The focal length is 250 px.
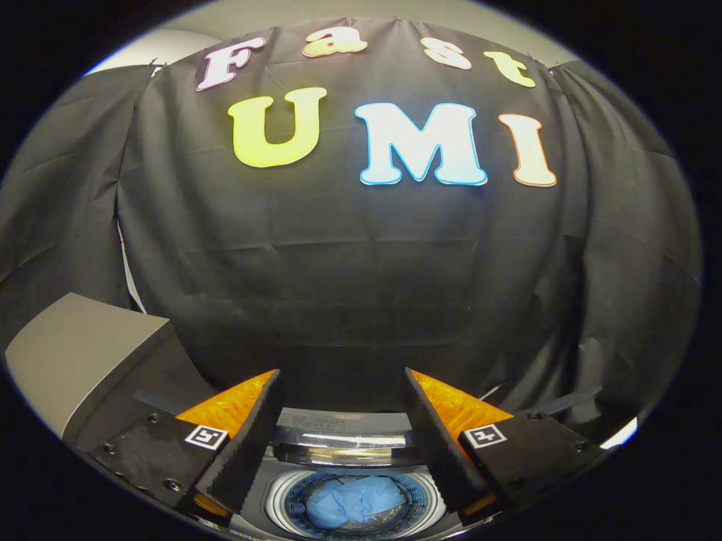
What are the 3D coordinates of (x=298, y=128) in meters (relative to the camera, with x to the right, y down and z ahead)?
(-0.176, -0.485, 0.595)

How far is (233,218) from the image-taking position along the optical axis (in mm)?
659

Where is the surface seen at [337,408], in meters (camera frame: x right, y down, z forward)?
(-0.093, 0.668, 0.886)

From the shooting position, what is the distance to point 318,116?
58.1cm

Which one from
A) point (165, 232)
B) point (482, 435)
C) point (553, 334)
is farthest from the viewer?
point (553, 334)

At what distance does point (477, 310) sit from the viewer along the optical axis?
0.743 meters

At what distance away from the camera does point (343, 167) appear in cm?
63.3

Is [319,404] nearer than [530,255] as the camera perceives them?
No

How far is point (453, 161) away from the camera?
1.953 ft

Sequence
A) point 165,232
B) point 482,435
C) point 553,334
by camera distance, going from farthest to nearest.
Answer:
point 553,334
point 165,232
point 482,435

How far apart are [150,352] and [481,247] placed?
2.580 feet

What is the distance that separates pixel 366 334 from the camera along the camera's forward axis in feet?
2.549

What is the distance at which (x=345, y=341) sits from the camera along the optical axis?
785 mm

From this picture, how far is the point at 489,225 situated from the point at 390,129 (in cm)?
42.5

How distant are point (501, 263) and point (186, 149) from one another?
3.605 feet

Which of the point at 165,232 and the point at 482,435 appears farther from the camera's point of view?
the point at 165,232

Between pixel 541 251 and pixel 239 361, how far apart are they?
1.164 m

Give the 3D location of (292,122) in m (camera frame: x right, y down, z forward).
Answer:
(-0.196, -0.513, 0.589)

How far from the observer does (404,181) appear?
632mm

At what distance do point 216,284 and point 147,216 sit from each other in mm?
383

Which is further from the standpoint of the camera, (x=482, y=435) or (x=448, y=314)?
(x=448, y=314)

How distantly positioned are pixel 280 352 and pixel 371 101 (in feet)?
3.218

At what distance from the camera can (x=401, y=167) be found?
61.8 centimetres
